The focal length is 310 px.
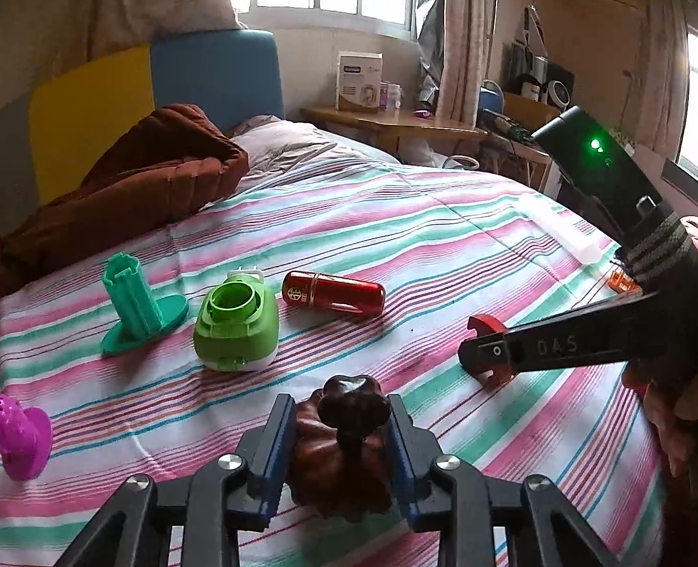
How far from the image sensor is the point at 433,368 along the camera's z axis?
186mm

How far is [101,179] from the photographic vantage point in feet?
1.254

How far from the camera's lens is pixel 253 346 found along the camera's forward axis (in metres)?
0.160

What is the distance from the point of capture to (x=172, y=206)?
29.8cm

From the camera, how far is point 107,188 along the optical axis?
25.9 centimetres

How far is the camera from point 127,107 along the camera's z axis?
557mm

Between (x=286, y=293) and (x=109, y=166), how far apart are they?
0.470 metres

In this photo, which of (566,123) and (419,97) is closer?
(566,123)

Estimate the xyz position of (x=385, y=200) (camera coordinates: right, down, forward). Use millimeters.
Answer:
(46, -105, 383)

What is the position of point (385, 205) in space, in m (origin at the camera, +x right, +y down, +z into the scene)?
(0.045, -0.096, 0.372)

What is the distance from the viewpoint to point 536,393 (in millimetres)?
169

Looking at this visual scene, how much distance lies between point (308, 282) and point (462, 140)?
3.665 feet

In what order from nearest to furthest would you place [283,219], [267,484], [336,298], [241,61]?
[267,484] < [336,298] < [283,219] < [241,61]

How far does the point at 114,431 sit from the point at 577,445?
0.278m

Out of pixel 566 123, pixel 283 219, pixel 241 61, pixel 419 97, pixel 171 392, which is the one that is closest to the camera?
pixel 566 123

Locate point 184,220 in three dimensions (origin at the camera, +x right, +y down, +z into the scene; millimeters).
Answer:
(-186, -77, 319)

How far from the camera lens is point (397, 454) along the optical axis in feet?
0.264

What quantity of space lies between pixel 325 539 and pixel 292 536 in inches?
0.57

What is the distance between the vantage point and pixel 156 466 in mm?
117

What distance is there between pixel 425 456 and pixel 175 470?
0.409ft

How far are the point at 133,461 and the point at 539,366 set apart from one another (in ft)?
0.655

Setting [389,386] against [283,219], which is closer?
[389,386]
